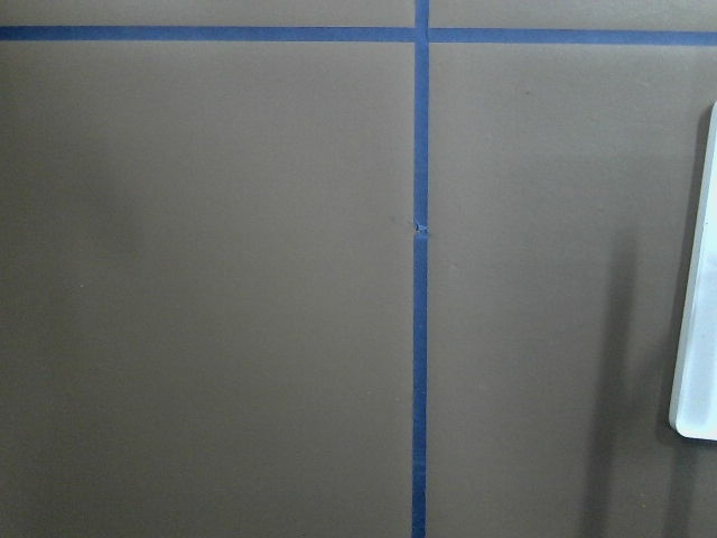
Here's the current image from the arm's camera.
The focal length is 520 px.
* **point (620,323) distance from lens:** 36.7 cm.
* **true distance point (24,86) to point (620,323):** 44.5 cm.
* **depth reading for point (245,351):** 36.6 cm.
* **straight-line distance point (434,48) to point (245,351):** 24.7 cm.
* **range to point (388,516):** 37.1 cm.
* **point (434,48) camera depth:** 35.8 cm.
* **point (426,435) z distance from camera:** 36.9 cm.
